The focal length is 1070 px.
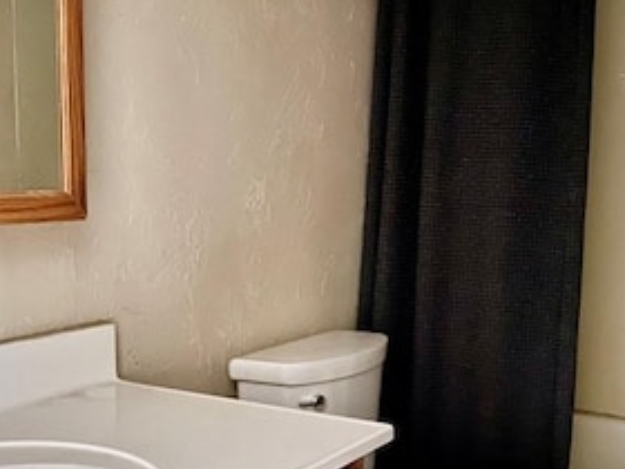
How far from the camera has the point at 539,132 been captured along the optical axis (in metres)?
2.51

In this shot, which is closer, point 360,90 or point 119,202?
point 119,202

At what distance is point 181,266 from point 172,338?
0.45ft

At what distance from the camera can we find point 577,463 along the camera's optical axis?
2.97 m

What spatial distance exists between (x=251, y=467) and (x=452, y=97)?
4.74ft

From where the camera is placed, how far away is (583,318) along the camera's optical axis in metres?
3.12

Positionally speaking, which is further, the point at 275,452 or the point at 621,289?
the point at 621,289

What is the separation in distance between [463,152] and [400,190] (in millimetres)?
179

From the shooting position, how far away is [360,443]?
60.6 inches

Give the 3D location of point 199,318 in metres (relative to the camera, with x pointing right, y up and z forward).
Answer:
(-0.22, -0.17, 2.11)

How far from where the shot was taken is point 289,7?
2360 mm

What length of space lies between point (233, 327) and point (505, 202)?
0.75 m

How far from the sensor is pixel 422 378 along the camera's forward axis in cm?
263

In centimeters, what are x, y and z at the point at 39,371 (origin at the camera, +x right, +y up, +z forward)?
(-44, -22, 170)

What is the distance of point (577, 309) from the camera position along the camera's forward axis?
248 centimetres

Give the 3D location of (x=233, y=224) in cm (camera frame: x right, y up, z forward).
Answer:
(-16, 2, 221)

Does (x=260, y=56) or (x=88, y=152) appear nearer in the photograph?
(x=88, y=152)

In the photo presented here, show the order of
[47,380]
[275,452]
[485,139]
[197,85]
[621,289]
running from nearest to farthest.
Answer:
[275,452] → [47,380] → [197,85] → [485,139] → [621,289]

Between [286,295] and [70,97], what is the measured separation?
2.76 feet

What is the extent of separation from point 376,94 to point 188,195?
78 cm

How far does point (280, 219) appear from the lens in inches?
93.3

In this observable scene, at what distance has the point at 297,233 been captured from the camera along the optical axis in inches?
96.1

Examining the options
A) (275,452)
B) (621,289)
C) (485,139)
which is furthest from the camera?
(621,289)
